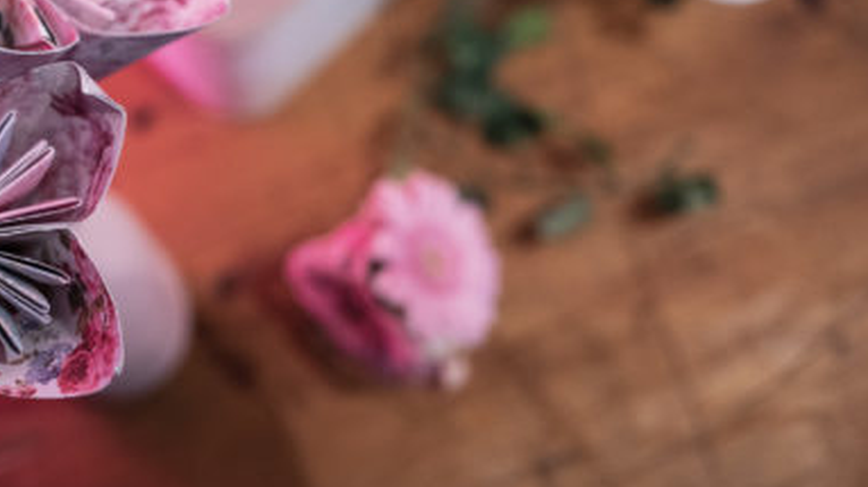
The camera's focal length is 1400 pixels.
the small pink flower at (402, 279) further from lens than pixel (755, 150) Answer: Nope.
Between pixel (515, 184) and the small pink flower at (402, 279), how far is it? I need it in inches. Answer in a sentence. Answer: They're about 4.7 inches apart.
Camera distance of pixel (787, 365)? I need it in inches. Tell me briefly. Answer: Maybe 23.0 inches.
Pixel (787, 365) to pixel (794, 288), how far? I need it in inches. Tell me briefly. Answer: Approximately 1.3 inches.
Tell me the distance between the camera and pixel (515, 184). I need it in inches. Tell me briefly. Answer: Looks like 24.0 inches.
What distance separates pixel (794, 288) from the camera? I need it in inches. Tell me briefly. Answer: Depth: 23.4 inches.
